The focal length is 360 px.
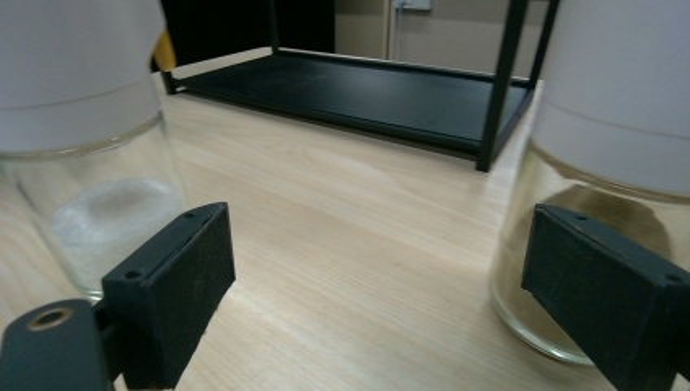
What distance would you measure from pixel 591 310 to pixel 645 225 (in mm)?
44

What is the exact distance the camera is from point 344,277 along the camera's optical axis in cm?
17.8

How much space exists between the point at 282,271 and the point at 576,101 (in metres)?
0.144

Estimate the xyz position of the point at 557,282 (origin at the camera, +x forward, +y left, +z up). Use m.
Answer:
(0.083, -0.050, -0.021)

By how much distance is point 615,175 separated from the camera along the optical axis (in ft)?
0.314

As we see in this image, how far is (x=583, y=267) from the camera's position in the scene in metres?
0.075

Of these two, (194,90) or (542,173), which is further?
(194,90)

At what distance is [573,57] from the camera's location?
0.321 ft

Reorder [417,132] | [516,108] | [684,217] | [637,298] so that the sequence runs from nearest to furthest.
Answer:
[637,298] < [684,217] < [417,132] < [516,108]

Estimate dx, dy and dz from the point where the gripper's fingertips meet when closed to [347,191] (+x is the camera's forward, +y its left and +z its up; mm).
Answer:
(133, 7, 9)

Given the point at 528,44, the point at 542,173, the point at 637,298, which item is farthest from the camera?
the point at 528,44

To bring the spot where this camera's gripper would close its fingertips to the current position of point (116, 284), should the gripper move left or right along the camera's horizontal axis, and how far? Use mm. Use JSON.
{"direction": "left", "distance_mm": 47}

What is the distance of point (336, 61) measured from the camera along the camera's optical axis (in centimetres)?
52.6

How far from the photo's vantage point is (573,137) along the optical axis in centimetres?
10.1

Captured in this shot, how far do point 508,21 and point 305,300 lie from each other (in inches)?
7.81

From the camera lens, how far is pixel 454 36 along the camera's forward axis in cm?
158.6

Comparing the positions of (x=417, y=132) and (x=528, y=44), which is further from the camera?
(x=528, y=44)

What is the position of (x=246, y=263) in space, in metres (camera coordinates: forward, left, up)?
(0.188, 0.052, -0.036)

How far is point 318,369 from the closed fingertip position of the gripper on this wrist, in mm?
69

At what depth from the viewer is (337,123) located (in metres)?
0.331

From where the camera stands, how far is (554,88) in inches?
4.18

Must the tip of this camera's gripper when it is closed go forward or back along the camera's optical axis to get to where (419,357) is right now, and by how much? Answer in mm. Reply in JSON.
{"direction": "forward", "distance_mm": 29}

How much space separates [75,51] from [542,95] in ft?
0.485

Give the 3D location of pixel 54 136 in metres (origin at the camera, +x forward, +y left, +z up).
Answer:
(0.114, 0.094, 0.019)

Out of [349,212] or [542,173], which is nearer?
[542,173]

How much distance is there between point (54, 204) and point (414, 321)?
0.149 m

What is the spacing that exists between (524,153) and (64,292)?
215 millimetres
